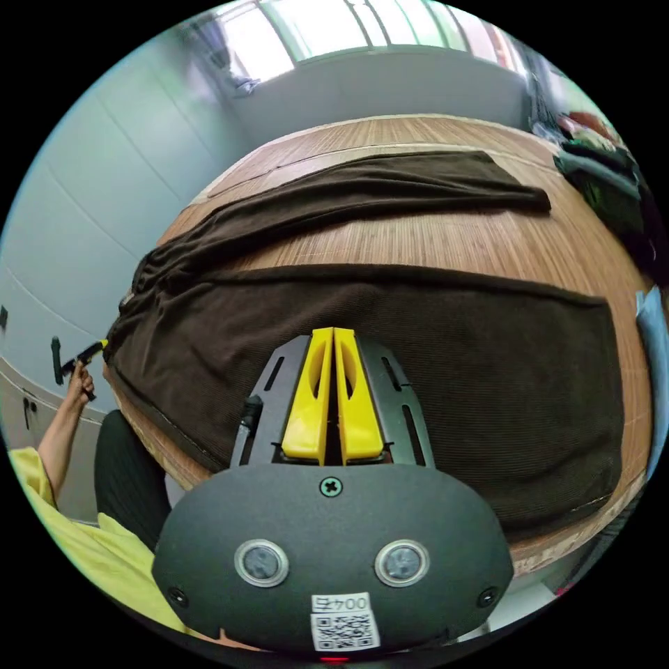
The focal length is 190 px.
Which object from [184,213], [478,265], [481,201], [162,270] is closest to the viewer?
[478,265]

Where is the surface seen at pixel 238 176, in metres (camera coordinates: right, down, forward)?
(-0.408, -0.703, 0.625)

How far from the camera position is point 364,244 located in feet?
0.790

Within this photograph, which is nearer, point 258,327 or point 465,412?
point 465,412

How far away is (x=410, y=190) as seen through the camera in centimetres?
26.0

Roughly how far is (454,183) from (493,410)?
0.372 metres

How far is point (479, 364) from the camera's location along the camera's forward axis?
14.4cm

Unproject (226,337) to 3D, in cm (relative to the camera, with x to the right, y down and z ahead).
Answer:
(-14.1, 0.0, 24.0)

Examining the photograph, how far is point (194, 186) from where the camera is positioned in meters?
1.044

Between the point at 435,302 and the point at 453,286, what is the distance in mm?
32

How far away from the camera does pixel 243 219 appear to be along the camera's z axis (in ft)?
1.228

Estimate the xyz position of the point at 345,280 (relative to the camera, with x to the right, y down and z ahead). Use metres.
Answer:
(0.017, -0.065, 0.217)

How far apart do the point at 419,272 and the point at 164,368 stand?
16.35 inches

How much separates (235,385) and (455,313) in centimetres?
24.7

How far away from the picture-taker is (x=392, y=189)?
0.271m

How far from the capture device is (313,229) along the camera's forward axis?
284 mm

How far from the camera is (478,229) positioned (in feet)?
0.670

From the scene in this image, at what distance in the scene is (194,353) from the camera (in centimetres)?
25.0

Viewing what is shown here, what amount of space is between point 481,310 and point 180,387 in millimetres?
394

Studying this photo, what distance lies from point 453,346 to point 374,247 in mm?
157

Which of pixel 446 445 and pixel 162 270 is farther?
pixel 162 270

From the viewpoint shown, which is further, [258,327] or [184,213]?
[184,213]

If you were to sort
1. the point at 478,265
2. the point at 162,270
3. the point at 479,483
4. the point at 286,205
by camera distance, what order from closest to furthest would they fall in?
the point at 479,483 < the point at 478,265 < the point at 286,205 < the point at 162,270
